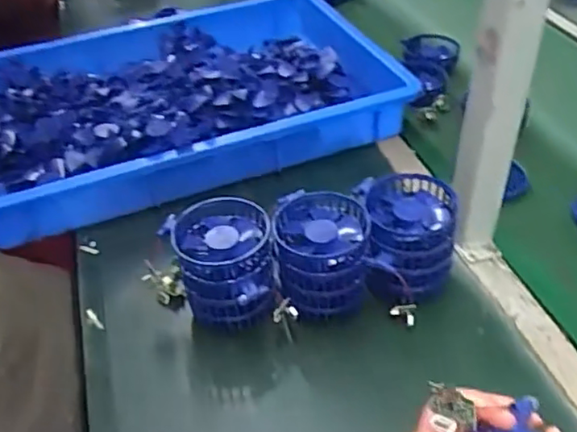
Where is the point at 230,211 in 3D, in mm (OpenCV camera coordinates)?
(-56, -4, 590)

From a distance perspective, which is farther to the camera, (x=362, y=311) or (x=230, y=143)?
(x=230, y=143)

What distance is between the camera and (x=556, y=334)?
581 millimetres

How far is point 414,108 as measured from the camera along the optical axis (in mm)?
860

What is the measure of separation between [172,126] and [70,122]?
15.7cm

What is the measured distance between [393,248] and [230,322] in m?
0.169

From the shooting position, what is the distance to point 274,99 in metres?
0.750

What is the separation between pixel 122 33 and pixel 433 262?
590mm

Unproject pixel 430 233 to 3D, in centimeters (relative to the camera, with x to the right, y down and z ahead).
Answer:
(13.2, 1.6, 56.7)

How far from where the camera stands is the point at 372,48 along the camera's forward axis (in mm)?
852

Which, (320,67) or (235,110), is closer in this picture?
(235,110)

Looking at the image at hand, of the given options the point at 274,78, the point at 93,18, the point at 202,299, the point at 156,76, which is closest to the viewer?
the point at 202,299

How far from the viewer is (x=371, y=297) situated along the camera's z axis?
580mm

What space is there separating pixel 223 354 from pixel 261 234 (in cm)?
13.2

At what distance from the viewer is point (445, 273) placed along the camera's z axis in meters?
0.572

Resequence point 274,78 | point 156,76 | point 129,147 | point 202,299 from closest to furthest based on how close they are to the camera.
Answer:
point 202,299
point 129,147
point 274,78
point 156,76

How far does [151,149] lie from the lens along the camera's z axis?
2.304 feet

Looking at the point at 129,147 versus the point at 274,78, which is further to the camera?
the point at 274,78

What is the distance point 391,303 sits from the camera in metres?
0.584

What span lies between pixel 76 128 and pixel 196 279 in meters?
0.327

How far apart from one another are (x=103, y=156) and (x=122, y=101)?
171mm

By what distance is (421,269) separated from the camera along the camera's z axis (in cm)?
57.3

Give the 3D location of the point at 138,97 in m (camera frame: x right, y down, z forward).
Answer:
(-0.215, -0.169, 0.875)
